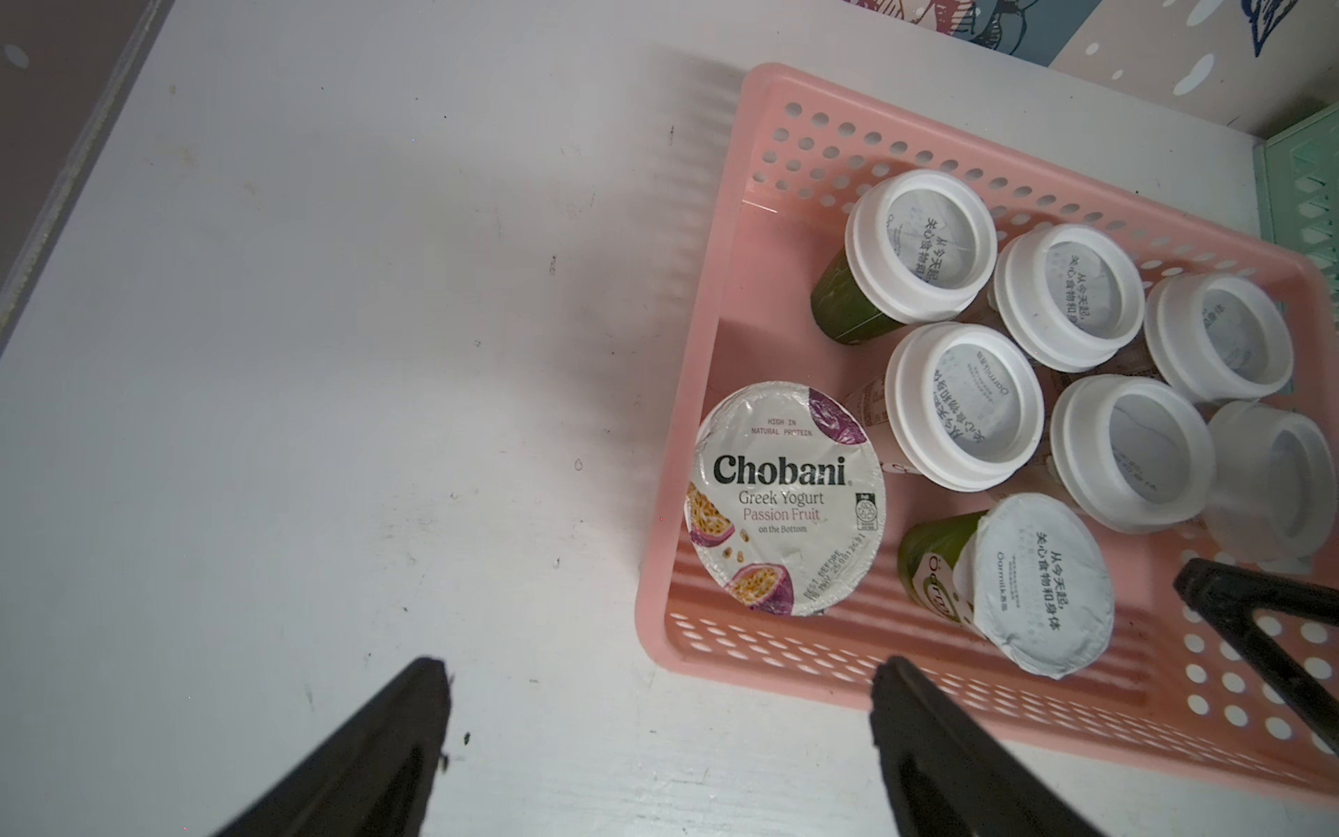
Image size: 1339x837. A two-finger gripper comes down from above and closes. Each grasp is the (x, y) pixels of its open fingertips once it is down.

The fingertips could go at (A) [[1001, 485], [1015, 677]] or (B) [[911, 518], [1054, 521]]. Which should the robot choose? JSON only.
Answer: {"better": "A", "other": "blocked"}

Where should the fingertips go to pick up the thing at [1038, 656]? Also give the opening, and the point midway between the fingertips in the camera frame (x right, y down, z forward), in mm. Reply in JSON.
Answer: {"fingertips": [[988, 477], [997, 683]], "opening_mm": 90, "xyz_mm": [161, 76, 229]}

